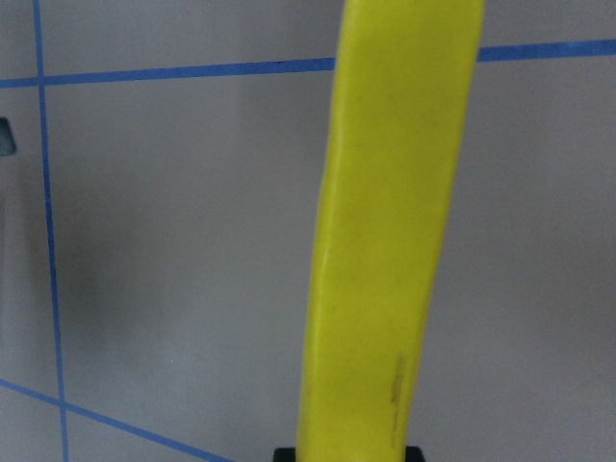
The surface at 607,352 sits 31.2 cm from the camera.
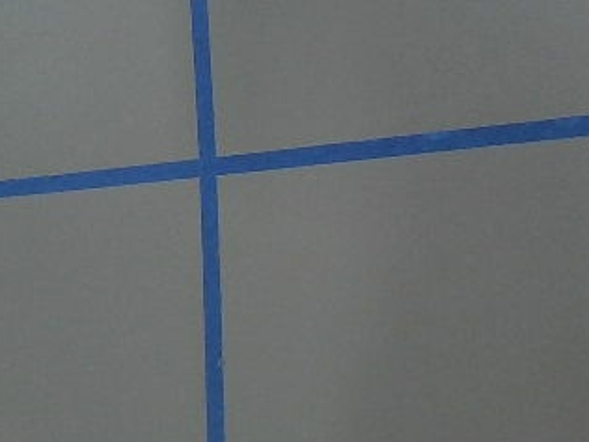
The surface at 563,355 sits 39.1 cm from the camera.
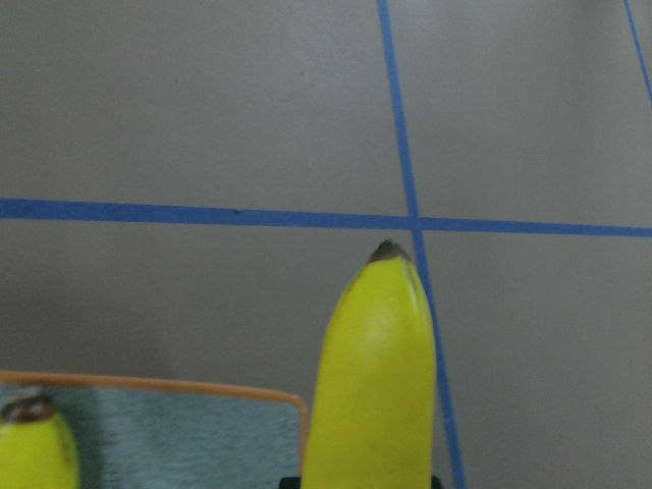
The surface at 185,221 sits 27.9 cm from the camera.
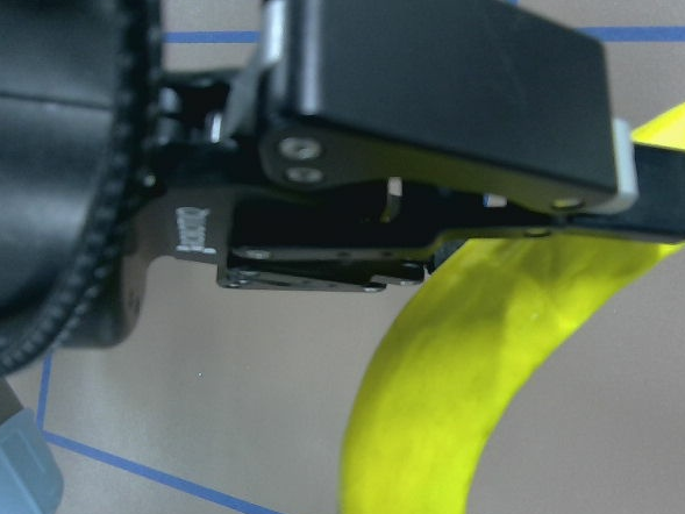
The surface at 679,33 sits 34.6 cm from the camera.
